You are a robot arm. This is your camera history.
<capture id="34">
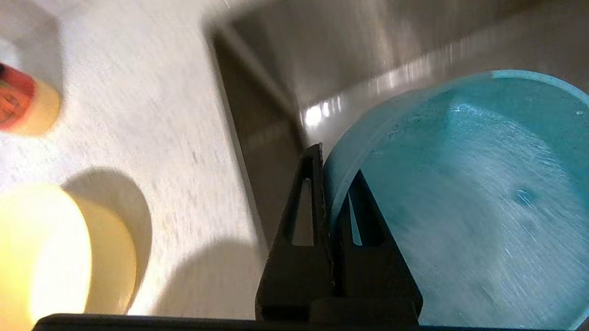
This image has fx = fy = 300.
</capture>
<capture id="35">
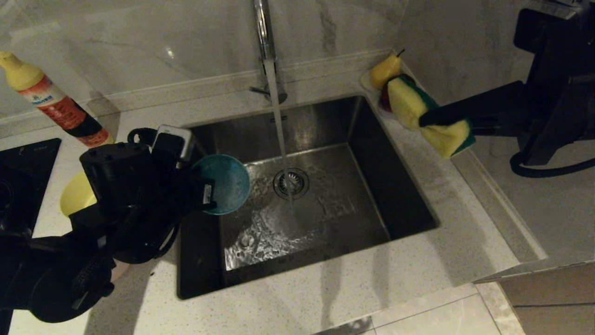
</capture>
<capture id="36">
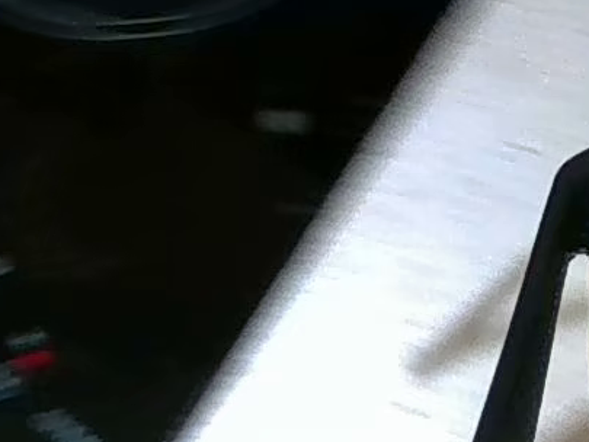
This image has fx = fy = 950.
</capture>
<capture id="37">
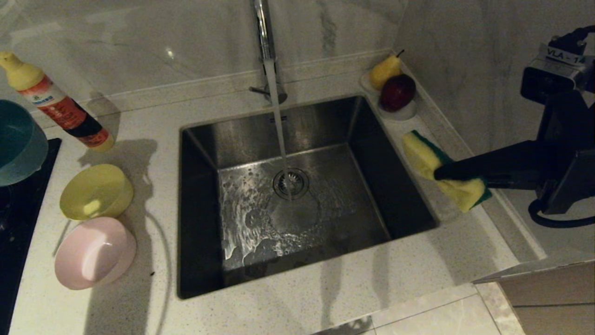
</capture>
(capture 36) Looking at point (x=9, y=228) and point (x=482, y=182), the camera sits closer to point (x=482, y=182).
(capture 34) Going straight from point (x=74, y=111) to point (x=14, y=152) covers 6.4 cm.
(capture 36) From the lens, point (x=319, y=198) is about 35.8 cm away.
